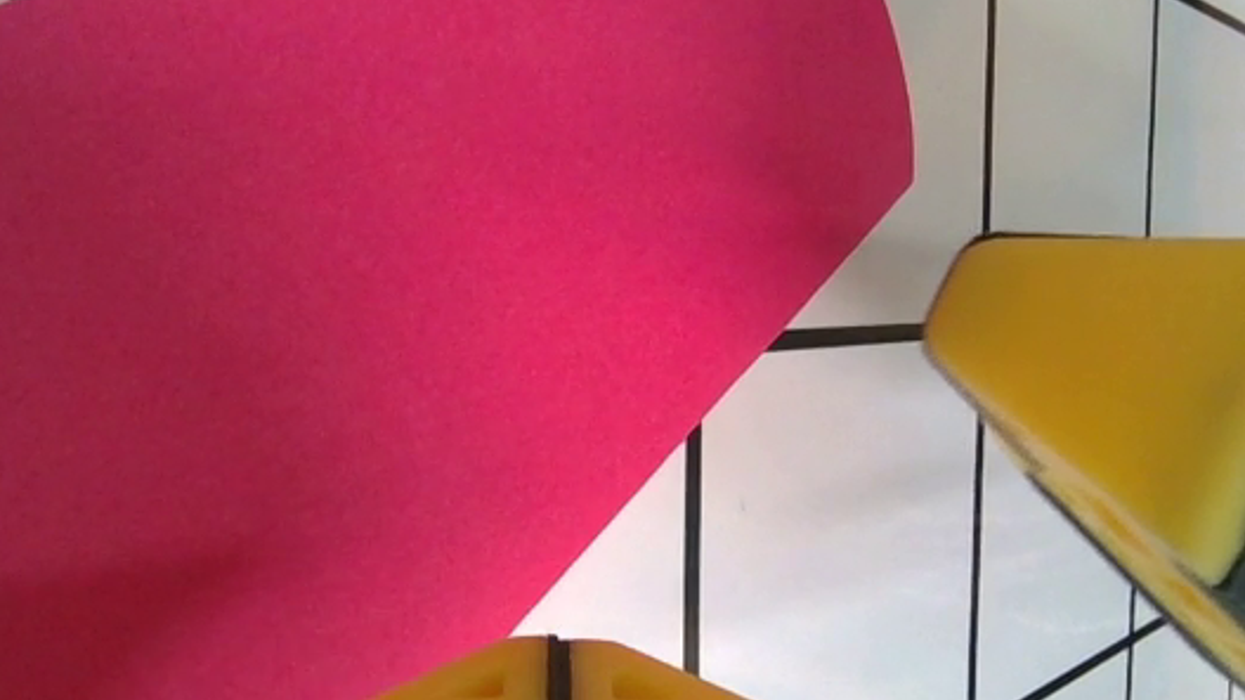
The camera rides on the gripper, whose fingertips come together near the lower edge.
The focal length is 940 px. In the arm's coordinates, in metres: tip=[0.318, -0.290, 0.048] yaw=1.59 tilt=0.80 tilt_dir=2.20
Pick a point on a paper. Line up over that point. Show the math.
Paper: pixel (313, 296)
Spot straight below the gripper: (371, 597)
Error right in the picture ≈ -0.008 m
Error up in the picture ≈ 0.039 m
Picture right, in the arm's axes = (cos(yaw), sin(yaw)) = (cos(1.59), sin(1.59)) = (-0.019, 1.000)
Picture up, in the arm's axes = (-sin(yaw), cos(yaw)) = (-1.000, -0.019)
Move = error right × picture right + error up × picture up = -0.008 × (-0.019, 1.000) + 0.039 × (-1.000, -0.019) = (-0.039, -0.009) m
Target = tip + move = (0.318, -0.290) + (-0.039, -0.009) = (0.279, -0.299) m
Length of the move = √((-0.039)² + (-0.009)²) = 0.040 m
Lined up before the move (within 0.02 m)? 0.040 ≥ 0.02, so no
